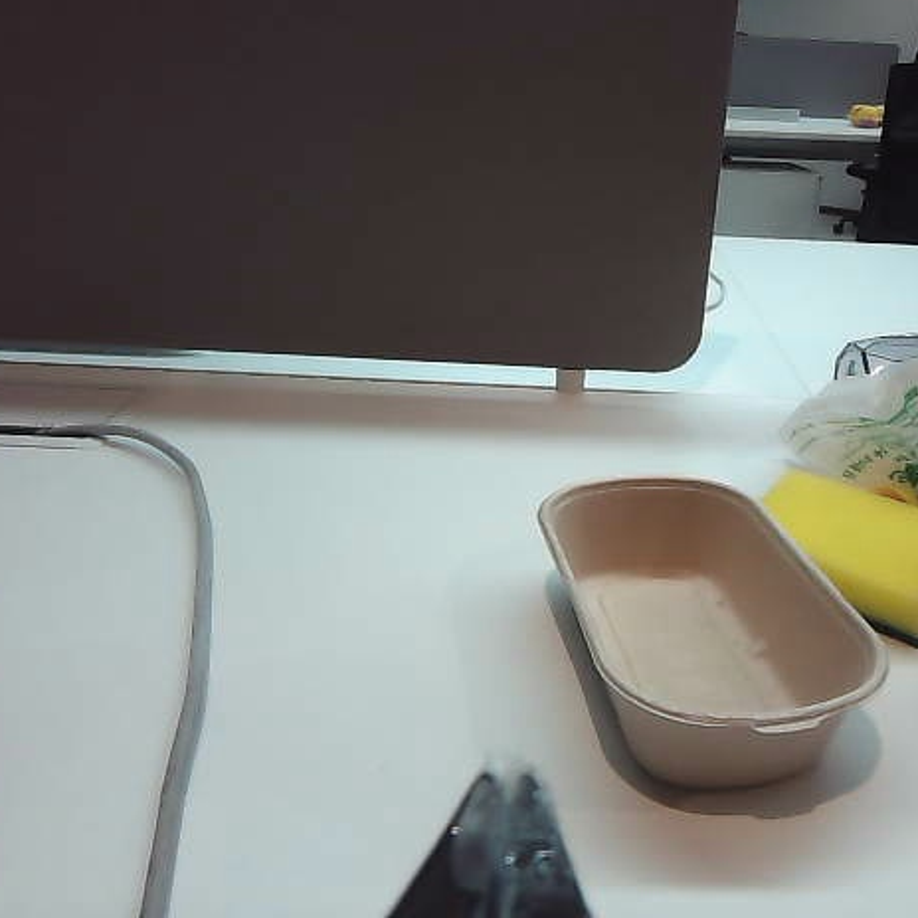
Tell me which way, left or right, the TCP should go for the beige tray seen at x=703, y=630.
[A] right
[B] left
A
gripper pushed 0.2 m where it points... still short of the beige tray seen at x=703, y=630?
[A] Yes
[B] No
A
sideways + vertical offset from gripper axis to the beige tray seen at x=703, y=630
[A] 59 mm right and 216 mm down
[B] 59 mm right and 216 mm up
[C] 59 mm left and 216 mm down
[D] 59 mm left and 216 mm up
A
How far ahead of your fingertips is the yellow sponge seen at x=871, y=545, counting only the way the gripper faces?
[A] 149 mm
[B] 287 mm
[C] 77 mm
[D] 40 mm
B
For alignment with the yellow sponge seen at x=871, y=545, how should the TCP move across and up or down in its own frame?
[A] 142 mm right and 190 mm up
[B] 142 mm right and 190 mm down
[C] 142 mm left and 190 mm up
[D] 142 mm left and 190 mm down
B
